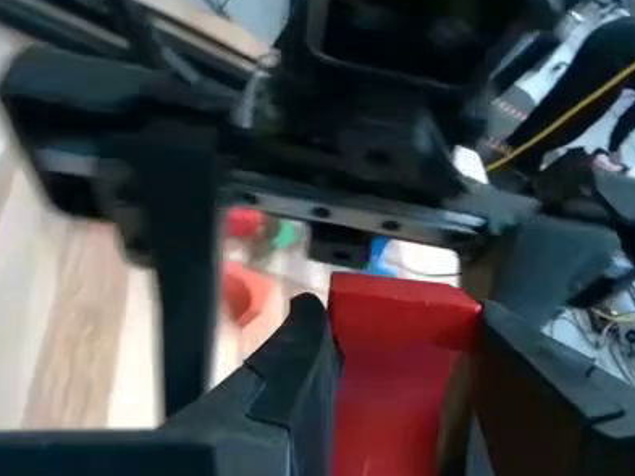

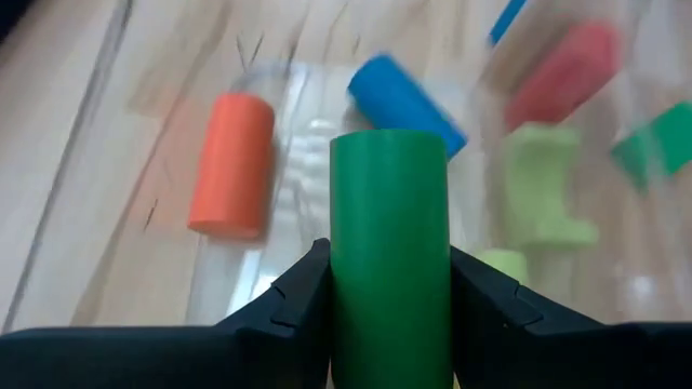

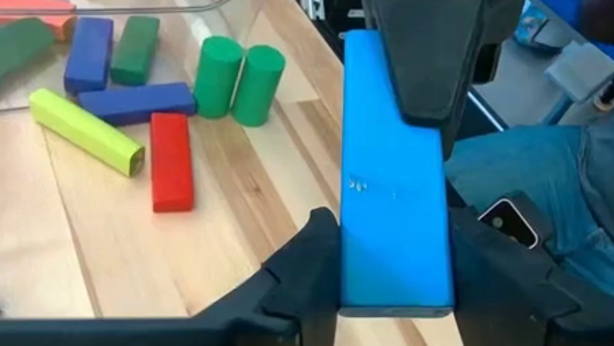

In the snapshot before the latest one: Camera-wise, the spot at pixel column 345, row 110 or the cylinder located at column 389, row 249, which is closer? The cylinder located at column 389, row 249 is in front.
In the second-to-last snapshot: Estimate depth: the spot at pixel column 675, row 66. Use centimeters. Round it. Roughly 24cm.
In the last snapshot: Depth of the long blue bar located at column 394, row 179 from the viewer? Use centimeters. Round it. The camera is 10cm from the long blue bar located at column 394, row 179.
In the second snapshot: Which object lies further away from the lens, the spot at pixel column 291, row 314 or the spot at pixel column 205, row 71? The spot at pixel column 205, row 71 is the more distant one.
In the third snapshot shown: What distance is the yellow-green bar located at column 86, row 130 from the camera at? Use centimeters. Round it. Approximately 29cm.
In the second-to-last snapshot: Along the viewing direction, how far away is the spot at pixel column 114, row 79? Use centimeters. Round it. The spot at pixel column 114, row 79 sits about 19cm away.
